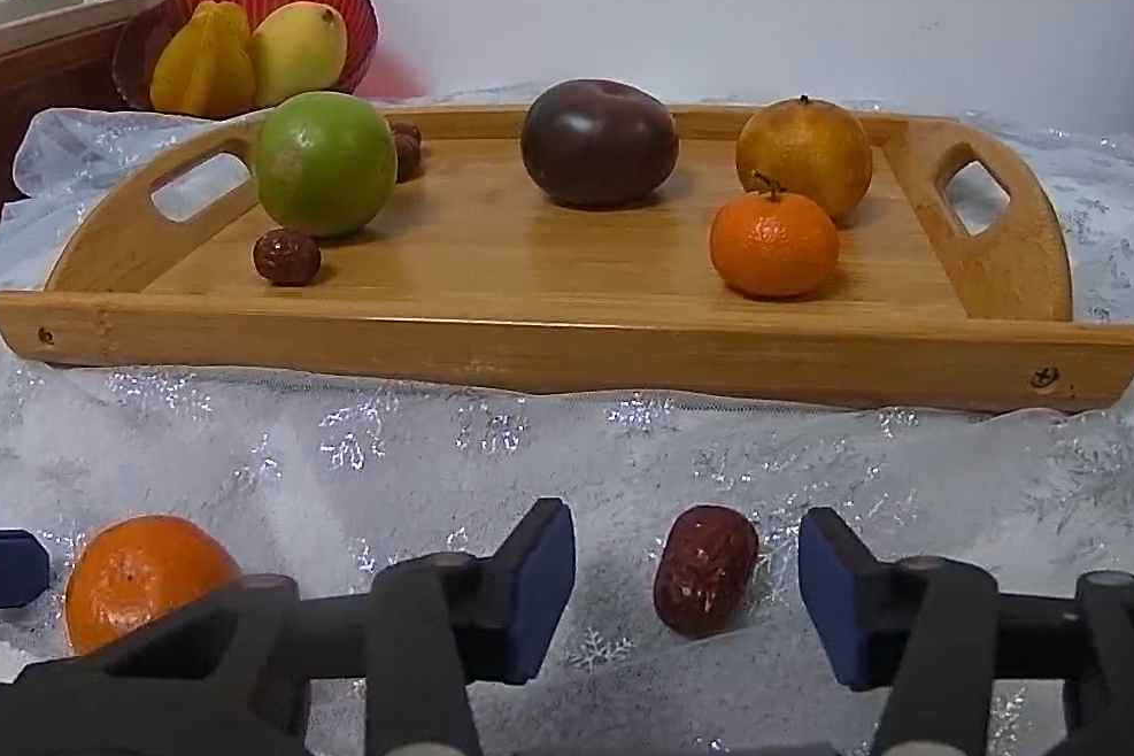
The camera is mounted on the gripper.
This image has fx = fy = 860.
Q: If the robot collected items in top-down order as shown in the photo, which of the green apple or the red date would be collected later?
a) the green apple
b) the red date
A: b
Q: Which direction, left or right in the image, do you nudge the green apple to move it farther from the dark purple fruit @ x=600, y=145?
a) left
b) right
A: a
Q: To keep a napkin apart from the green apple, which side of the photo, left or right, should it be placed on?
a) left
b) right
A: b
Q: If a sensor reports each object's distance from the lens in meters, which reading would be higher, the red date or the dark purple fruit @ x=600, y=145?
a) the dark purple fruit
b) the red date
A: a
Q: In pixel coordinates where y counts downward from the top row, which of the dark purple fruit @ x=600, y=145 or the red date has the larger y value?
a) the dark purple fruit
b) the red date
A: b
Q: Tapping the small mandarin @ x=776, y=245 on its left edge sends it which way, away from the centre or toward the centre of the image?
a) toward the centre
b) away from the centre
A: b
